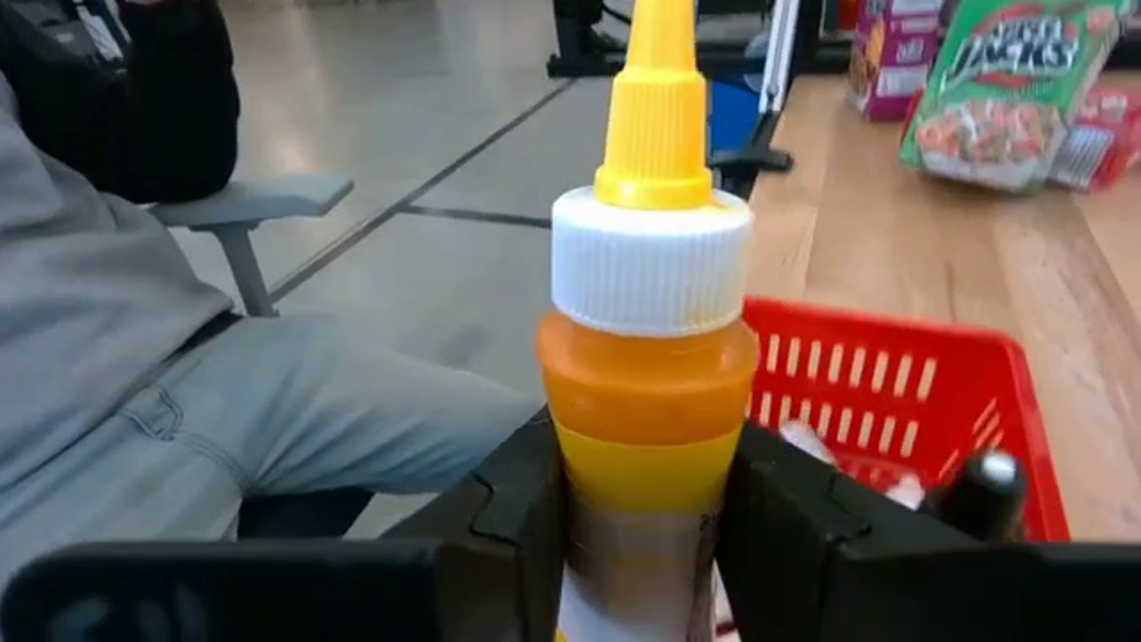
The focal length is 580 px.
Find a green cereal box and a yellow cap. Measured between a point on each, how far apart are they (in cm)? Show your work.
Green cereal box: at (1024, 52), depth ≈ 31.6 cm
Yellow cap: at (651, 177), depth ≈ 7.1 cm
Gap across the image ≈ 27.4 cm
Depth gap = 31.6 - 7.1 = 24.5 cm
Distance = sqrt(gap across the image^2 + depth gap^2) = sqrt(27.4^2 + 24.5^2) = 36.8 cm
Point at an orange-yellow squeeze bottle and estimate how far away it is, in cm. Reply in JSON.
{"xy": [648, 345], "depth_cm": 7.4}
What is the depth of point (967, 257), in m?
0.306
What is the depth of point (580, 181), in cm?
249.0
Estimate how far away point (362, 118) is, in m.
3.552
